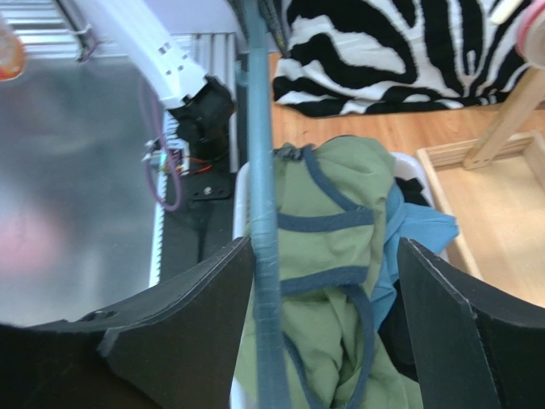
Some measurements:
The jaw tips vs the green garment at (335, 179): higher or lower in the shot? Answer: Lower.
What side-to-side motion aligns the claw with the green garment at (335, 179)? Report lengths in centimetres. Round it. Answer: Right: 1cm.
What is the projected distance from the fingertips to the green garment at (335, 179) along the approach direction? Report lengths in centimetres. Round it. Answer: 20cm.
